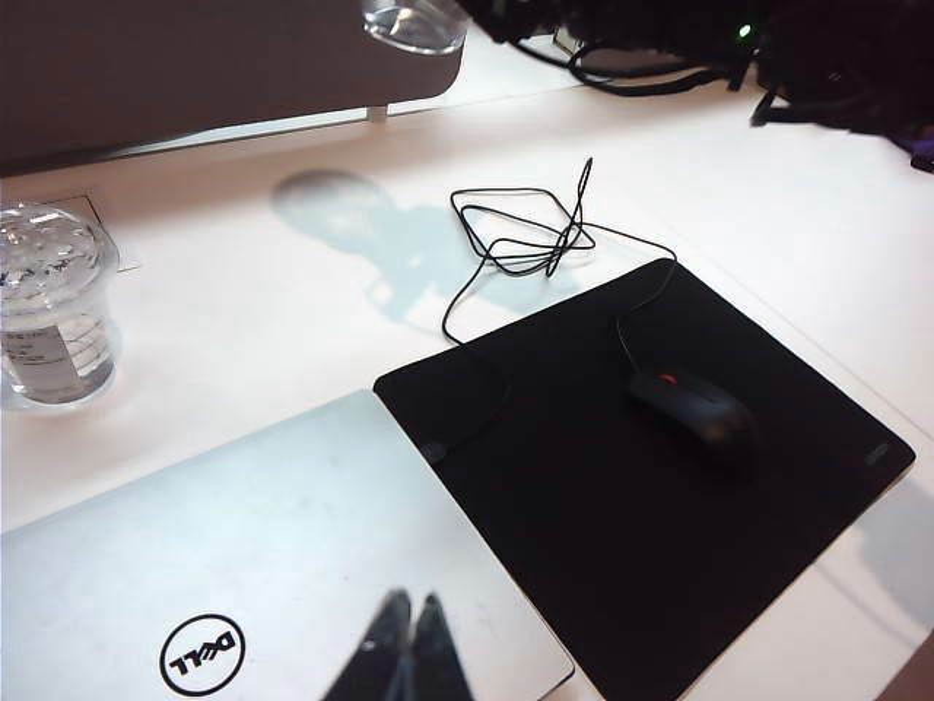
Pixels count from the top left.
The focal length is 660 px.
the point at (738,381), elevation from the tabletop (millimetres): 0
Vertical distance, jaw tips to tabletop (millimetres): 295
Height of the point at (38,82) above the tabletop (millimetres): 91
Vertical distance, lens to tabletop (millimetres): 390
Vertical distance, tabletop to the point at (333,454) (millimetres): 18
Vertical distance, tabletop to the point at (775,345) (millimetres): 0
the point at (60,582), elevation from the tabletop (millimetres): 19
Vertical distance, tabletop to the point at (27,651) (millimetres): 20
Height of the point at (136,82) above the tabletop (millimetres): 81
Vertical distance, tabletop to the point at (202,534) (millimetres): 19
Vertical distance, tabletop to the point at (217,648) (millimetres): 19
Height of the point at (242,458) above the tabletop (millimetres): 18
